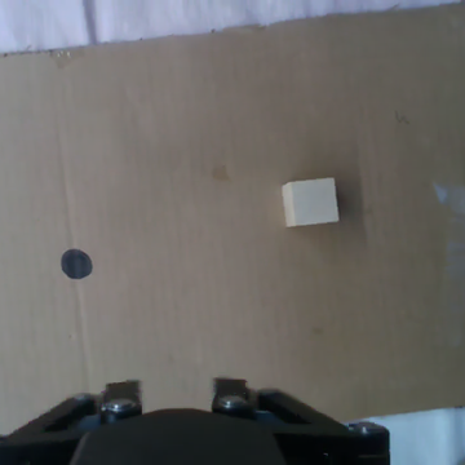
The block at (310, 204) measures 3.5 cm across.
